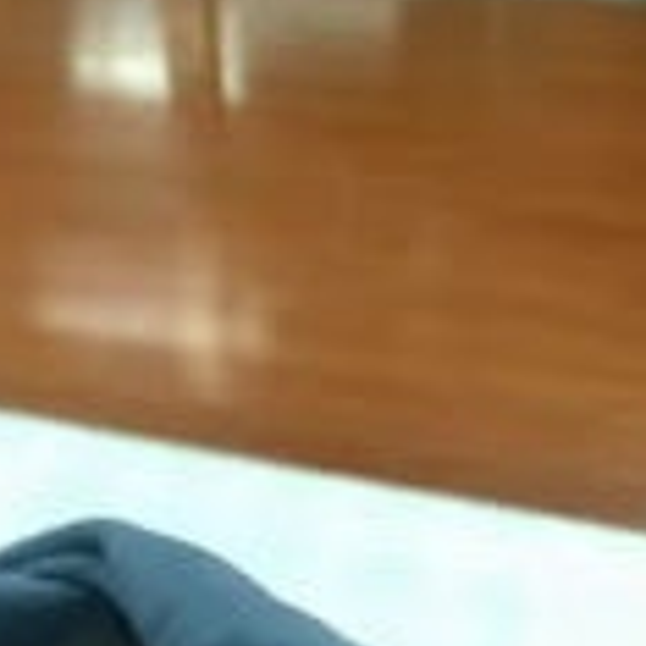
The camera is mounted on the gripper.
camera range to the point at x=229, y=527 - 34.3 in.
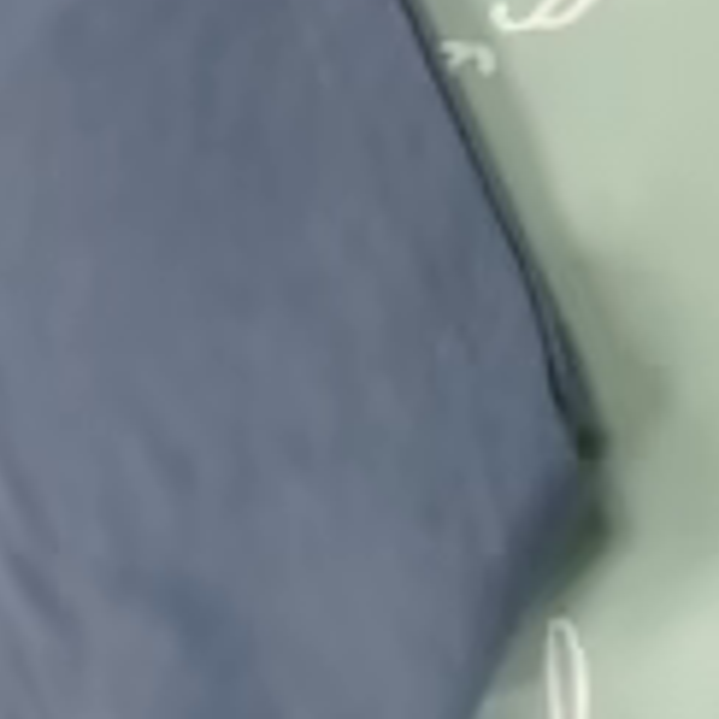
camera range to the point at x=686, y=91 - 8.2 in.
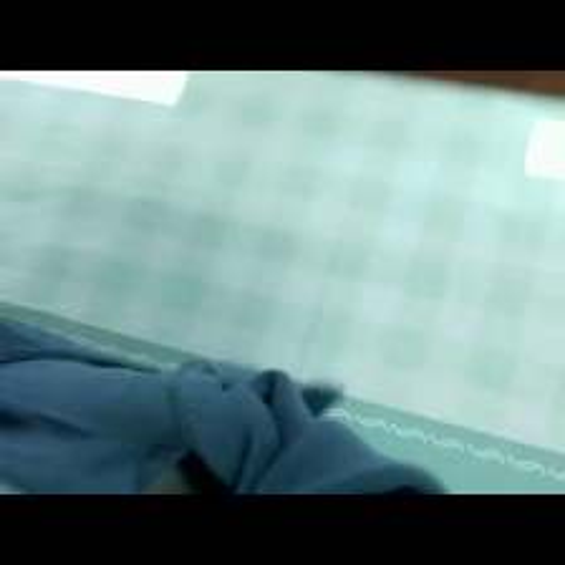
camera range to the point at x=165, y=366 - 24.2 in.
